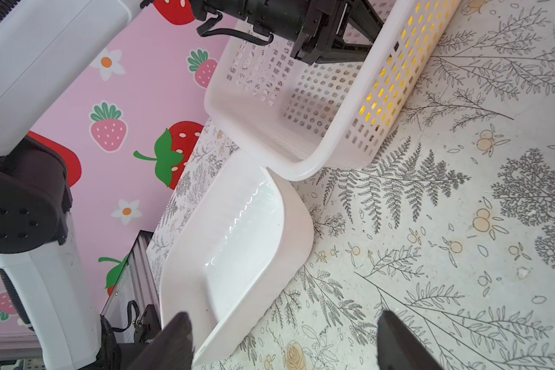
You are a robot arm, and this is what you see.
1. Depth to the basket near (307, 116), please. In centimeters, please. A rough figure will do. Digits only.
39
2. left or right to line up w/ the basket near (307, 116)?
right
